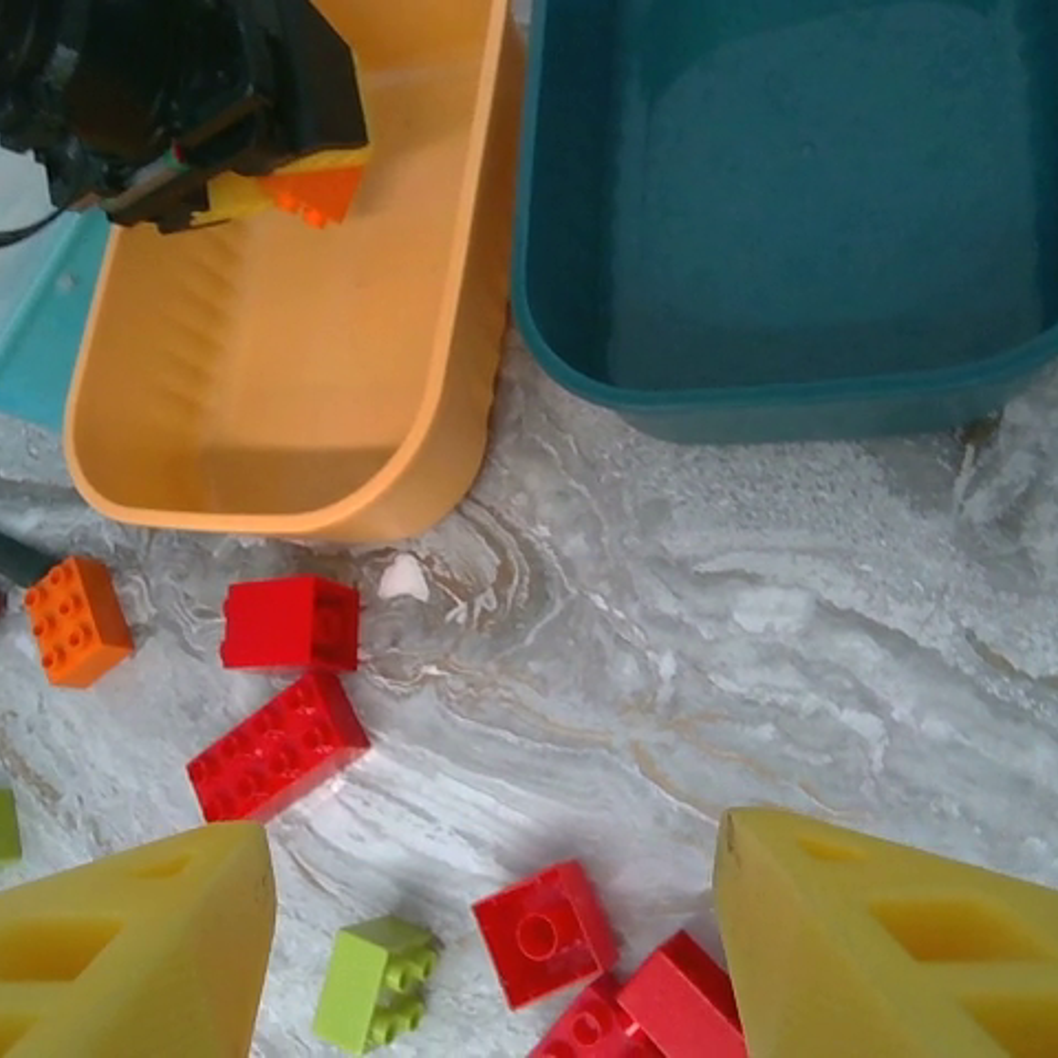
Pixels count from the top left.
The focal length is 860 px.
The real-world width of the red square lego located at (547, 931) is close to 3 cm.
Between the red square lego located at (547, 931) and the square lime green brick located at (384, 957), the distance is 5 cm.
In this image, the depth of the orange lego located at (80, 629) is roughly 35 cm.
